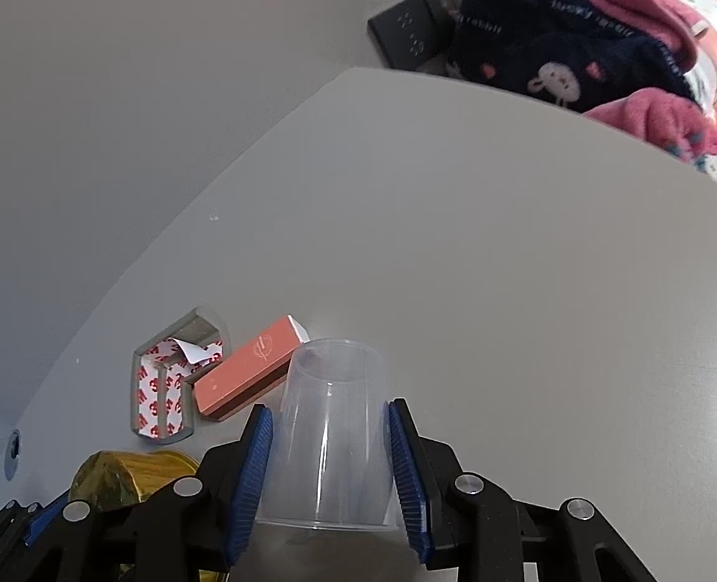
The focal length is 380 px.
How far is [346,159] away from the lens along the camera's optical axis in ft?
0.879

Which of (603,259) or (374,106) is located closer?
(603,259)

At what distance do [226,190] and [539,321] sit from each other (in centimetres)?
27.6

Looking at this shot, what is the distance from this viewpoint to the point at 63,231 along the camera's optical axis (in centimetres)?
26.6

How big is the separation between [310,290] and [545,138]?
174 millimetres

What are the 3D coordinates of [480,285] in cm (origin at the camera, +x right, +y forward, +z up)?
(5.7, 17.3, 0.3)

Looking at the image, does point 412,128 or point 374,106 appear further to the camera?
point 374,106

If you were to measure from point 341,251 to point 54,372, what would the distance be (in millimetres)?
342

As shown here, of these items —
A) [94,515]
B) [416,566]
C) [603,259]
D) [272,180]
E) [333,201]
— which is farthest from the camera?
[272,180]

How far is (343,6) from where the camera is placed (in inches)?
12.38

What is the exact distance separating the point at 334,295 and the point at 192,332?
0.082 m

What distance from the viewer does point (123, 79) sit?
0.779 ft

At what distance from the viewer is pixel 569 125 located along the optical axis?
20.3cm

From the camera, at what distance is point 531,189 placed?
19.0 cm

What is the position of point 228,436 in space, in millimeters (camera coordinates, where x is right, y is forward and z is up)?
(-68, 182, -77)

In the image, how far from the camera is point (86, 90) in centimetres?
22.1

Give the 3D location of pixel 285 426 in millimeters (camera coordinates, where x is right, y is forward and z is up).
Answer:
(-23, 112, -42)

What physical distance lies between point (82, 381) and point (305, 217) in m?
0.248

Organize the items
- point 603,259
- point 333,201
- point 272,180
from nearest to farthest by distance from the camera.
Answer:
point 603,259 → point 333,201 → point 272,180

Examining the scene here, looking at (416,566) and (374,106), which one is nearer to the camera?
(416,566)

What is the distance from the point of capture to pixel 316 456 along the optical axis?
0.102 meters

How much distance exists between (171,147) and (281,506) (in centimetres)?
31.8

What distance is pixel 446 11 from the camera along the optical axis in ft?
1.211
